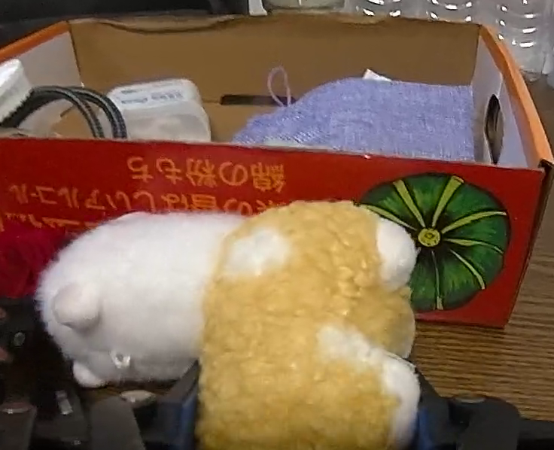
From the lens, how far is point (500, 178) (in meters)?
0.167

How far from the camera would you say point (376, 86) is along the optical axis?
310 millimetres

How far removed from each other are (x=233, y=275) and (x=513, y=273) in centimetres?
10.6

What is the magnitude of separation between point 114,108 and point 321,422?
0.212m

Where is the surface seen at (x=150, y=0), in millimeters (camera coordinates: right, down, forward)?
(-115, -201, 466)

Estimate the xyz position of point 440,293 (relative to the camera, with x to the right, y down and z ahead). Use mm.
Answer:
(60, 25, 198)

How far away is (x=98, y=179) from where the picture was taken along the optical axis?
0.672 ft

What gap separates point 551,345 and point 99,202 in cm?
18.4

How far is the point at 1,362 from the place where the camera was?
13.1cm

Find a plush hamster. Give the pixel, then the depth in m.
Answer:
(256,308), 0.125 m

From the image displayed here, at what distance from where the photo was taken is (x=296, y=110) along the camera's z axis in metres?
0.315

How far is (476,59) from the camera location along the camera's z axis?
1.170ft

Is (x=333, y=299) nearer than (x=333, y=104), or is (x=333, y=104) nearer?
(x=333, y=299)

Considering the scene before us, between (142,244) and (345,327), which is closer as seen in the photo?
(345,327)

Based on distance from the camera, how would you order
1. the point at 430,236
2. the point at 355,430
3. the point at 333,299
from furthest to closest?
the point at 430,236 → the point at 333,299 → the point at 355,430

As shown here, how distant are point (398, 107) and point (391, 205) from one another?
0.439ft

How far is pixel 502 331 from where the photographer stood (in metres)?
0.203

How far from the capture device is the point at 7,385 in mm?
138
